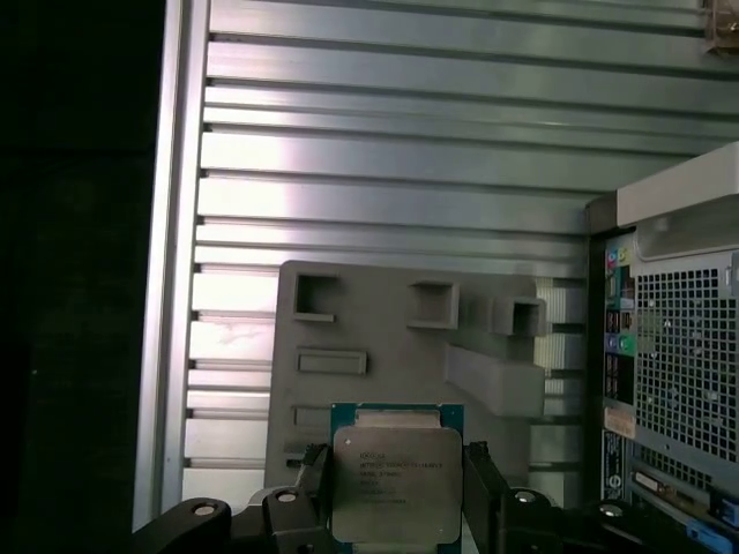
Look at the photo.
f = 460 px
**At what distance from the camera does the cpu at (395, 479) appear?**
about 15.0 centimetres

